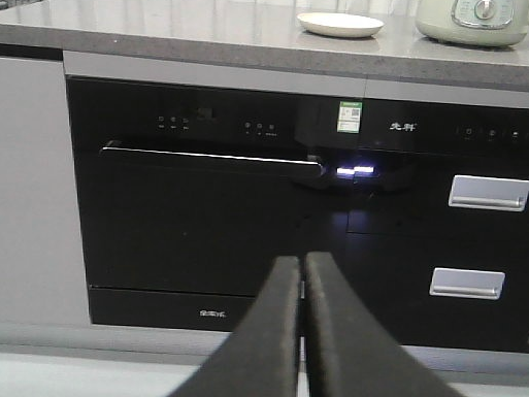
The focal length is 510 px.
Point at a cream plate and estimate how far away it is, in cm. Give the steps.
Location: (361, 28)
Edges: (300, 23), (381, 27)
Span in pixels = √((381 - 300)² + (27 - 23)²) = 81 px
Actual span ≈ 17.8 cm
Distance = focal length · actual span / span in pixels = 510 · 17.8 / 81 = 112.1 cm
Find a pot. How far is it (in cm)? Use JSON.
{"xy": [460, 11], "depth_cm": 105.7}
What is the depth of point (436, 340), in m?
1.283
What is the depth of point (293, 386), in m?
0.069
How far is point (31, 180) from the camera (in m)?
1.095
